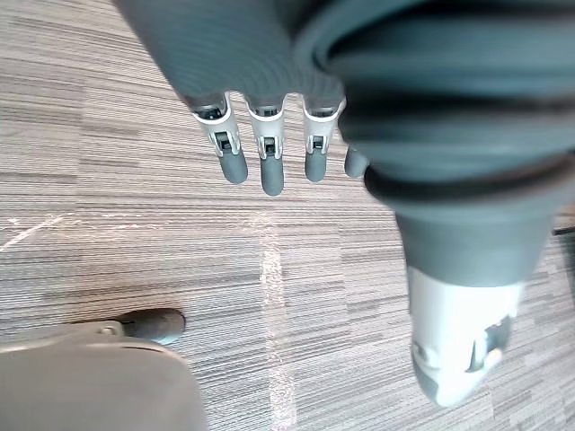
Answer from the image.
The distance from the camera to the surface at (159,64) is 7.6 cm.
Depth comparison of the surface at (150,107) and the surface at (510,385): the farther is the surface at (510,385).
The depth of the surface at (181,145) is 56.4 cm.
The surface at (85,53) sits 52.1 cm from the camera.
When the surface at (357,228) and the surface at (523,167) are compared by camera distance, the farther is the surface at (357,228).
